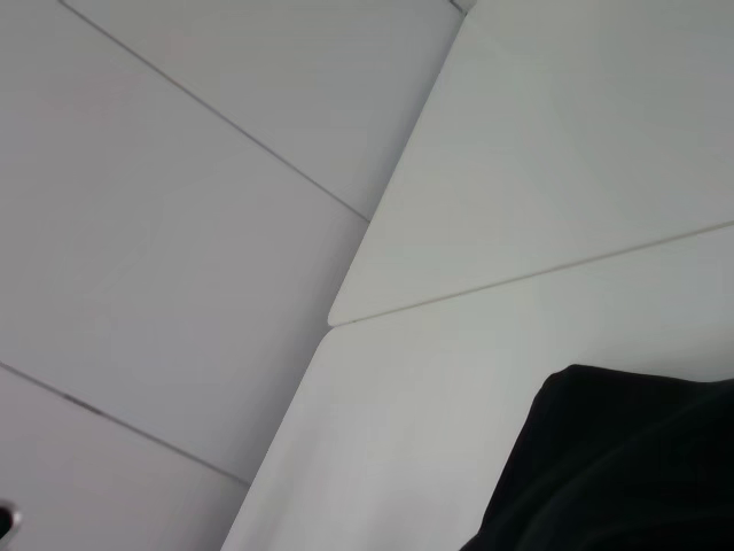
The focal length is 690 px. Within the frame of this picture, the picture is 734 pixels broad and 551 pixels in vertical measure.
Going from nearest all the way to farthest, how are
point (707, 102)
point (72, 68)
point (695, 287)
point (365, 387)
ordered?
point (695, 287), point (707, 102), point (365, 387), point (72, 68)

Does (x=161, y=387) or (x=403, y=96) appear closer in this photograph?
(x=161, y=387)

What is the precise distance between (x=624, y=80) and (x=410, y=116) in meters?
0.454

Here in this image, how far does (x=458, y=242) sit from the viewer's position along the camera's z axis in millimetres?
692

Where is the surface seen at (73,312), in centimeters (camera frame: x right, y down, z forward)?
(-33.5, 4.0, 78.2)

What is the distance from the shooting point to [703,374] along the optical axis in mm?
370

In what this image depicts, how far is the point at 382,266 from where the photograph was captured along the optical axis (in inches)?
32.21

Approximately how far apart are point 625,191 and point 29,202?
0.616 m

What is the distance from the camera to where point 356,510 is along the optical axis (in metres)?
0.576

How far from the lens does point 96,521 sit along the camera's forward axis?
777 mm

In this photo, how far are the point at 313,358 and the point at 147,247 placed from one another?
23.7 cm

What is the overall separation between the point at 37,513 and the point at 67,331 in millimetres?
196

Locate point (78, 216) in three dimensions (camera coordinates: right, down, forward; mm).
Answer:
(-333, -69, 790)

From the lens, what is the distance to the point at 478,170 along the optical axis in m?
0.742

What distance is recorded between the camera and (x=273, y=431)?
87.8 centimetres

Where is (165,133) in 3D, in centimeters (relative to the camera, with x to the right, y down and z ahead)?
(-25.1, -17.3, 84.3)

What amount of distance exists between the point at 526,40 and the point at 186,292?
504mm

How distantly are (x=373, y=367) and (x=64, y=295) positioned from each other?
1.180 ft

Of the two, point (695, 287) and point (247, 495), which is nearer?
point (695, 287)

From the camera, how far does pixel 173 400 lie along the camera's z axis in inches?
32.52

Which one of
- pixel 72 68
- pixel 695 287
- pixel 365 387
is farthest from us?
pixel 72 68

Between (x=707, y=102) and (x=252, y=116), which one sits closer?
(x=707, y=102)

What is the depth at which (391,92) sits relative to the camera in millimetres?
1003
